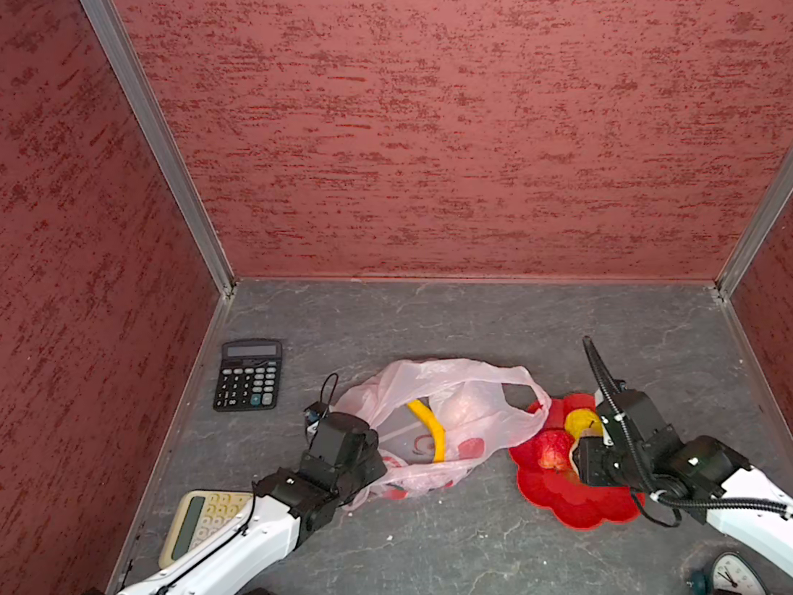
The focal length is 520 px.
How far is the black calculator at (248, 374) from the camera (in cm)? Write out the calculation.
Physical span ≈ 12.6 cm
Edges: (216, 374), (281, 374)
Apparent span = 281 - 216 = 65 px
Depth = focal length · physical span / apparent span = 520 · 12.6 / 65 = 100.8 cm
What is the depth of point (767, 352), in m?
1.138
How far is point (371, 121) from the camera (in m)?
0.957
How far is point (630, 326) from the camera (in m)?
1.162
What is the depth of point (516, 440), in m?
0.923
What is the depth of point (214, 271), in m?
1.222
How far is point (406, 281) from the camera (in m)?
1.251
